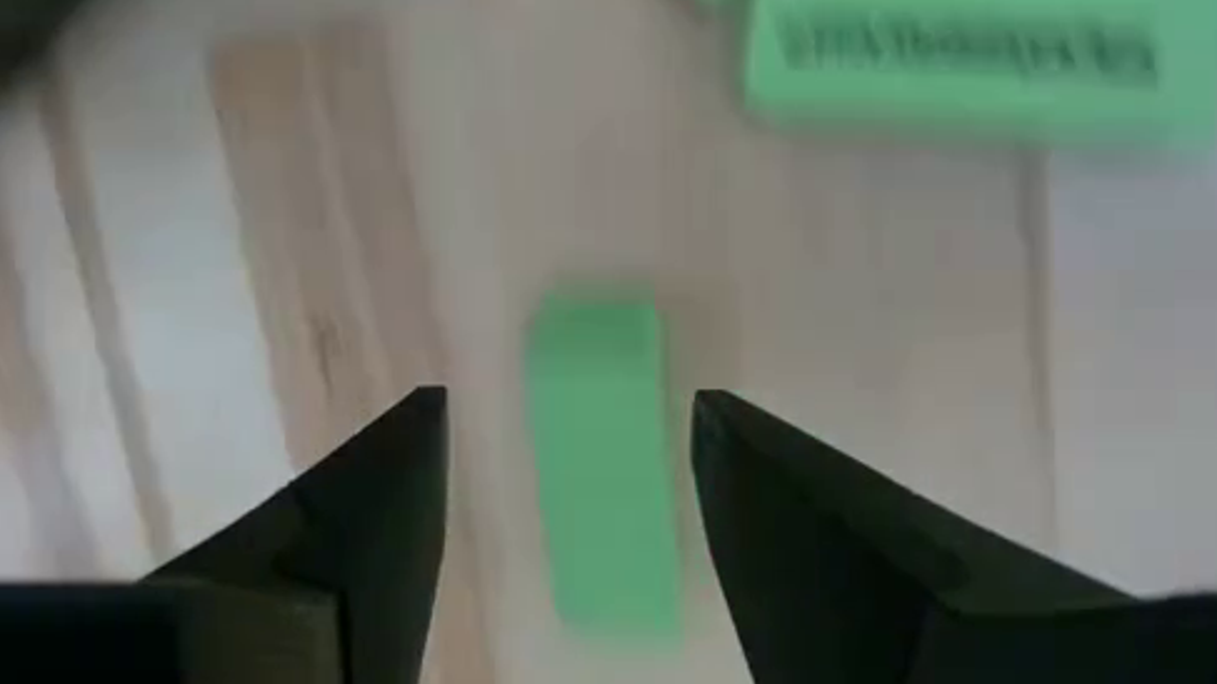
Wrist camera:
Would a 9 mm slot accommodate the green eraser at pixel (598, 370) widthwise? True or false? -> False
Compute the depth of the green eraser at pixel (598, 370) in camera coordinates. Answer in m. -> 0.131 m
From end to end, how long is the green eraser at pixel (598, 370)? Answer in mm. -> 59 mm
